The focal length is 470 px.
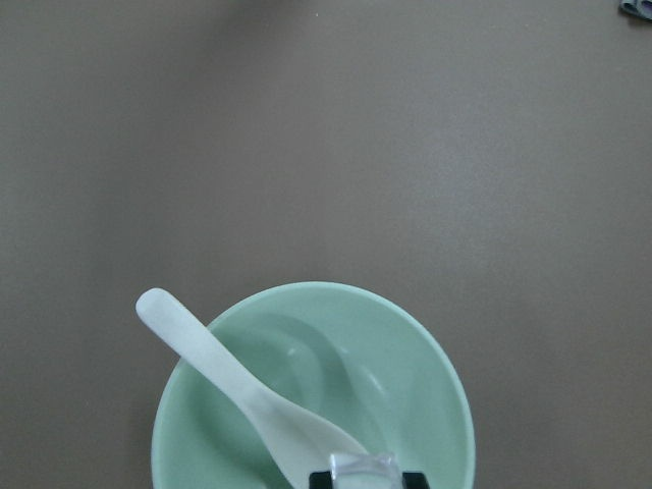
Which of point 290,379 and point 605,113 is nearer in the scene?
point 290,379

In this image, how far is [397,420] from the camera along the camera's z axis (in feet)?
0.764

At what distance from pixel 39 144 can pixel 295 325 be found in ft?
0.853

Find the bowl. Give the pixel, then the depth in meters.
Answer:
[428, 376], 0.213 meters

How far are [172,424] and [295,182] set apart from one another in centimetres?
17.3

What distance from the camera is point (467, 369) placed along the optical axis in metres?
0.260

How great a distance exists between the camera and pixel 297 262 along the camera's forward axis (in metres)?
0.296

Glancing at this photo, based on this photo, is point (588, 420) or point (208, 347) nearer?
point (208, 347)

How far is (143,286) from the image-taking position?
0.296m

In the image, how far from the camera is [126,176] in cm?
33.6

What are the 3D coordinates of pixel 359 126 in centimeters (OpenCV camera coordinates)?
(2.3, -8.5, 34.3)

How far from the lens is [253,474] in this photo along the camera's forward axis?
0.766 feet

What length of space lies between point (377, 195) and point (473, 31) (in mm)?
176

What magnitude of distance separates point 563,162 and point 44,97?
1.305 ft

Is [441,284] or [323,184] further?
[323,184]

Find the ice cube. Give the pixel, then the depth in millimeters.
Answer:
(364,469), 148 millimeters

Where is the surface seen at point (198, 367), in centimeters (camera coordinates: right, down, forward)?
(-5.9, 5.7, 21.5)

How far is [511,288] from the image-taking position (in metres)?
0.279

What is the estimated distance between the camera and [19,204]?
0.332 meters
